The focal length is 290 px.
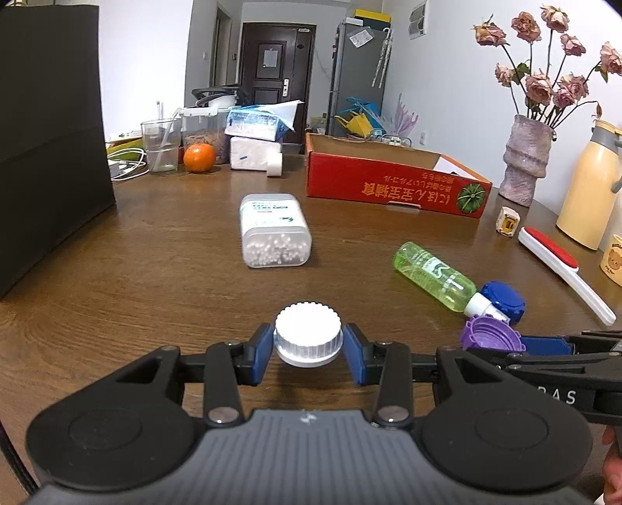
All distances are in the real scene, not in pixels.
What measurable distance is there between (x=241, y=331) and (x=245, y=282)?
5.9 cm

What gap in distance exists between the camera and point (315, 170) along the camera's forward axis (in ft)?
1.39

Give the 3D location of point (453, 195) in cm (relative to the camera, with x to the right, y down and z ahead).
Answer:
(24.5, -10.8, 44.7)

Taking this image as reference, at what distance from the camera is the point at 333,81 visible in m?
2.70

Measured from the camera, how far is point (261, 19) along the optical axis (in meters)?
3.40

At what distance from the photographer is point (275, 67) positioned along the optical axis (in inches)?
155.33

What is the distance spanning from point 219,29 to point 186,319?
172.70 inches

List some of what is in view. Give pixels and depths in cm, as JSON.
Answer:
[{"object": "white cap", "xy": [308, 333], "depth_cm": 14.8}]

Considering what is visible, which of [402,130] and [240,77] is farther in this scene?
[240,77]

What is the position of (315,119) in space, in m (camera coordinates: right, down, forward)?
(0.085, -2.264, 4.333)

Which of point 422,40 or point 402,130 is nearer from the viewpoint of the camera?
point 422,40

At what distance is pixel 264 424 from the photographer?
5.6cm

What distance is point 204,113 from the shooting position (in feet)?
1.69

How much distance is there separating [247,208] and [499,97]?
137.3cm

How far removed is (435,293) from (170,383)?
0.782ft

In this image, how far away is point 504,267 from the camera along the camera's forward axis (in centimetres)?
32.9

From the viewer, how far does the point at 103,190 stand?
0.34 m

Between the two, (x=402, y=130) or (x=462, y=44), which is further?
(x=402, y=130)
